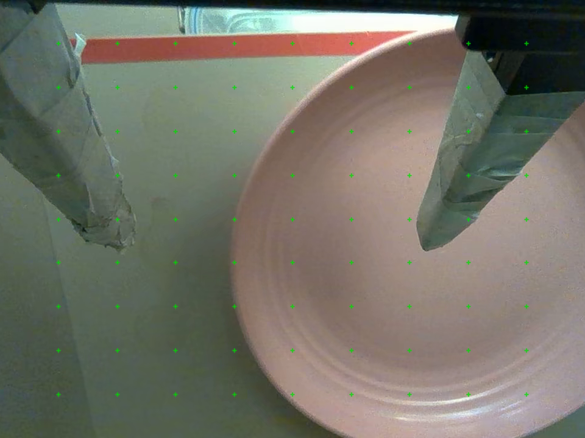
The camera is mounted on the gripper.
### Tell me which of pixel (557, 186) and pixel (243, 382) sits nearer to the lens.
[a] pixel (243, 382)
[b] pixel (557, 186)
b

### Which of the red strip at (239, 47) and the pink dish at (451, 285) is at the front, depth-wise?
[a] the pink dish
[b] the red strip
b

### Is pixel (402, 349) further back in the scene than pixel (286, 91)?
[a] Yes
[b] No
a

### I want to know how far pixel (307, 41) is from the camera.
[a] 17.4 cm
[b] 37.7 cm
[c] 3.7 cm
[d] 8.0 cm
a

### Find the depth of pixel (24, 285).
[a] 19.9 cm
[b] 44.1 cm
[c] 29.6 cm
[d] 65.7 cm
a

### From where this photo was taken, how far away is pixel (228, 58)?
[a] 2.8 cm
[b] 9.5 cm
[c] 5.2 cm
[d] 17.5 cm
d

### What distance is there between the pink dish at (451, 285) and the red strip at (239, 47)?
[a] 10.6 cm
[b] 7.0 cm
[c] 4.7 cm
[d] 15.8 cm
d

